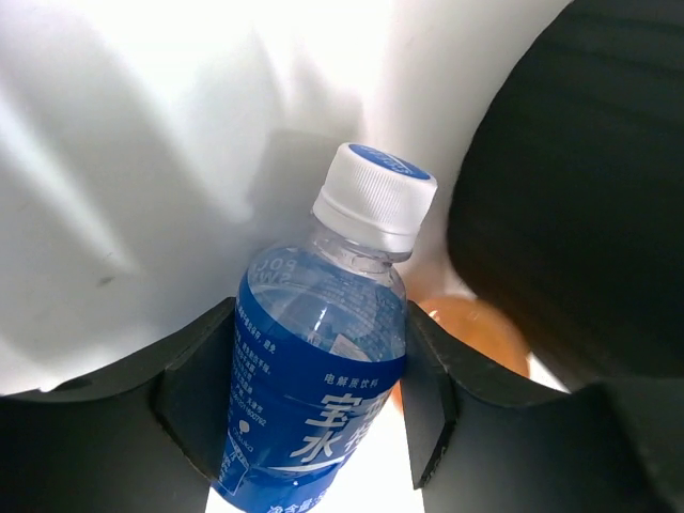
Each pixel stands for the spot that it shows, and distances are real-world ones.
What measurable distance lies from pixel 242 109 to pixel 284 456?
98 mm

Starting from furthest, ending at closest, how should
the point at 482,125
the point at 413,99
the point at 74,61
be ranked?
the point at 482,125
the point at 413,99
the point at 74,61

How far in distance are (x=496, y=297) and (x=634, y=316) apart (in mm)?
62

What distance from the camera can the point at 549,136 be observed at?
0.491ft

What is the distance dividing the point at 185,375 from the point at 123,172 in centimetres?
6.1

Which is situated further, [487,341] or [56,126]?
[487,341]

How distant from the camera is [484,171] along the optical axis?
0.173 meters

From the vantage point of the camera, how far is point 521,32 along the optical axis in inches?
6.03

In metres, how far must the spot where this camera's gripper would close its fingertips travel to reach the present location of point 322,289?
0.040

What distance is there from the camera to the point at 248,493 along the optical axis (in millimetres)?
125

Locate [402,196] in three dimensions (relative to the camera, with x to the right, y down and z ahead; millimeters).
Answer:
(17, -16, 106)

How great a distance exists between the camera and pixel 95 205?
11.1 cm

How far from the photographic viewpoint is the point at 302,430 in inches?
4.41

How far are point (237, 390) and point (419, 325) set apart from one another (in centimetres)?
5.0

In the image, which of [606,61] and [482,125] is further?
[482,125]

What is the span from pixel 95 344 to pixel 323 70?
113mm

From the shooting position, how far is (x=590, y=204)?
13.8 centimetres

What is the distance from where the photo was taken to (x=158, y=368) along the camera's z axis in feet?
0.274

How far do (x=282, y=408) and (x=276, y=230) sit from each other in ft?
0.208

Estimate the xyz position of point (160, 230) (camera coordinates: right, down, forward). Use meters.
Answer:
(-0.052, -0.009, 0.125)

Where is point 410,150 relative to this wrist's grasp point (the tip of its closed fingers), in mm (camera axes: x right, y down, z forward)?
(35, -59, 10)

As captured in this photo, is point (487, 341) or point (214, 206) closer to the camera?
point (214, 206)

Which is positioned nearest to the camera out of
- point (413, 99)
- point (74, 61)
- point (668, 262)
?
point (74, 61)

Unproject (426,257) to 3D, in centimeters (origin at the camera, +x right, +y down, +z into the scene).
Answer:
(4.6, -0.2, 20.7)

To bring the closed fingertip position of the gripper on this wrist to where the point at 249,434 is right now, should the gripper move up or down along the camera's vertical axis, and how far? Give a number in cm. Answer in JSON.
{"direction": "down", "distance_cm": 3.2}

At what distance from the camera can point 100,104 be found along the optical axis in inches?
3.87

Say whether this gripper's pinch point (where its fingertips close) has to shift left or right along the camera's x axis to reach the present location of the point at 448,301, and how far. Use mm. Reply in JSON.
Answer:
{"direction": "right", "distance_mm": 60}
